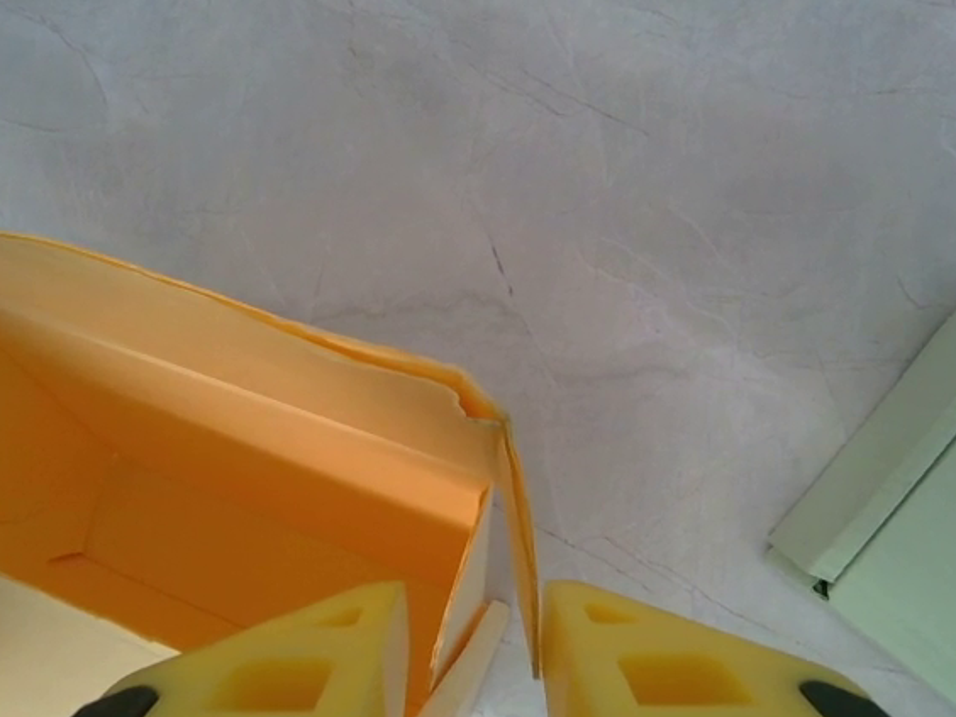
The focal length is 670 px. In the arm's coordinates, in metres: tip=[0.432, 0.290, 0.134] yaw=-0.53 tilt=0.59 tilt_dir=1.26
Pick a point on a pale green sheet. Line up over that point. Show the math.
Pale green sheet: at (928, 516)
Spot straight below the gripper: (524, 518)
Error right in the picture ≈ 0.095 m
Error up in the picture ≈ 0.006 m
Picture right, in the arm's axes = (cos(yaw), sin(yaw)) = (cos(-0.53), sin(-0.53)) = (0.863, -0.506)
Picture up, in the arm's axes = (-sin(yaw), cos(yaw)) = (0.506, 0.863)
Move = error right · picture right + error up · picture up = 0.095 · (0.863, -0.506) + 0.006 · (0.506, 0.863) = (0.085, -0.043) m
Target = tip + move = (0.432, 0.290) + (0.085, -0.043) = (0.517, 0.247) m
Distance to move = √(0.085² + (-0.043)²) = 0.095 m
Lined up already (within 0.02 m)? 0.095 ≥ 0.02, so no
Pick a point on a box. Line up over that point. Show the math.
Box: at (266, 465)
Spot straight below the gripper: (524, 518)
Error right in the picture ≈ -0.068 m
Error up in the picture ≈ 0.018 m
Picture right, in the arm's axes = (cos(yaw), sin(yaw)) = (cos(-0.53), sin(-0.53)) = (0.863, -0.506)
Picture up, in the arm's axes = (-sin(yaw), cos(yaw)) = (0.506, 0.863)
Move = error right · picture right + error up · picture up = -0.068 · (0.863, -0.506) + 0.018 · (0.506, 0.863) = (-0.050, 0.050) m
Target = tip + move = (0.432, 0.290) + (-0.050, 0.050) = (0.382, 0.340) m
Distance to move = √((-0.050)² + 0.050²) = 0.071 m
Lined up already (within 0.02 m)? 0.071 ≥ 0.02, so no
